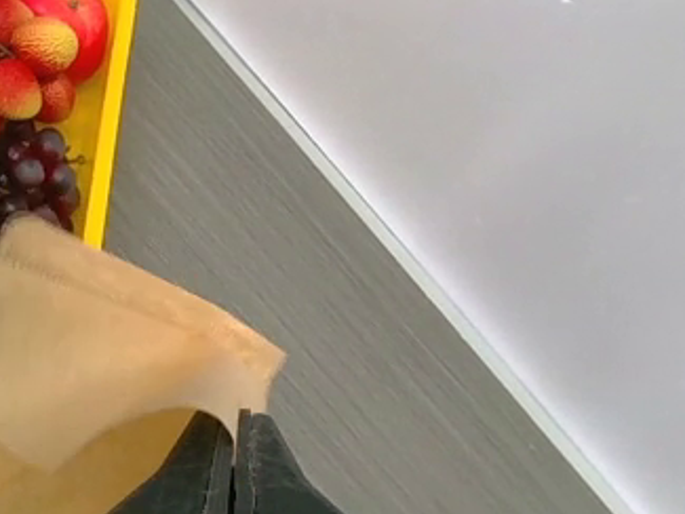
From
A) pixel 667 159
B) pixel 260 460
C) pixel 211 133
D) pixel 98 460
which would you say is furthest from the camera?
pixel 211 133

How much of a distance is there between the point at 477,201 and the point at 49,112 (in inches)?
13.13

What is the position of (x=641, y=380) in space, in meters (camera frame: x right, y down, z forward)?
(0.227, 0.096, 0.653)

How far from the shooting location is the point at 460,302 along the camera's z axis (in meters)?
0.72

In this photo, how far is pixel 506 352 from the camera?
717 mm

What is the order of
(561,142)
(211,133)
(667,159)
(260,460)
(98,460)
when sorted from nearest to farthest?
(260,460), (98,460), (667,159), (561,142), (211,133)

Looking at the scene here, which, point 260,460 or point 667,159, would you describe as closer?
point 260,460

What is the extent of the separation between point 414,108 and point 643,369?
0.878ft

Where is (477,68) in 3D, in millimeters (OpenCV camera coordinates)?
(96, -136, 630)

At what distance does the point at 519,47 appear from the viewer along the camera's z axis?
23.82 inches

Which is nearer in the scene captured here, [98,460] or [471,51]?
[98,460]

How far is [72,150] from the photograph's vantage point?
0.58 metres

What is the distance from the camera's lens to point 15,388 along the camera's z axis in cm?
13.1

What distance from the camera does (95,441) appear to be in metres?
0.14

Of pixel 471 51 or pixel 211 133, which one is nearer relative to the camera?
pixel 471 51

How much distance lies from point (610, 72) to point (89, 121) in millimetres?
355

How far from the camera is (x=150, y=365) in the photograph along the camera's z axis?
143 millimetres

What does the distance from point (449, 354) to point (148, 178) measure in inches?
11.02

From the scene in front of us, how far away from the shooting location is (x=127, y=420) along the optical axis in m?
0.14

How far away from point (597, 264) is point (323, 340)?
0.689 ft

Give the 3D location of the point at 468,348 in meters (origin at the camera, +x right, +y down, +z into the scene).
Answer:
(0.104, 0.077, 0.699)

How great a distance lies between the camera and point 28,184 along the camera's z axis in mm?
498

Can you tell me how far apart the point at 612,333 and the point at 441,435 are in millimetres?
151
